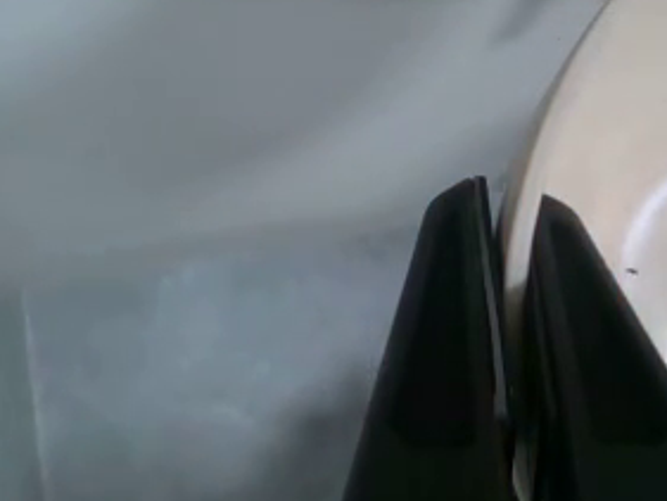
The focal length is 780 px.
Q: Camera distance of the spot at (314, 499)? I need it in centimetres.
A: 78.5 centimetres
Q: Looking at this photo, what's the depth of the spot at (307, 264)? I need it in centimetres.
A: 80.8 centimetres
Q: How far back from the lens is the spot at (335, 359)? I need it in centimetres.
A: 79.9 centimetres
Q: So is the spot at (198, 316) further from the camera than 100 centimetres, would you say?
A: no
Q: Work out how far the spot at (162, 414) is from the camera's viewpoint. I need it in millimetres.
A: 784 millimetres
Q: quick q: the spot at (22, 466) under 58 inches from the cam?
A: yes
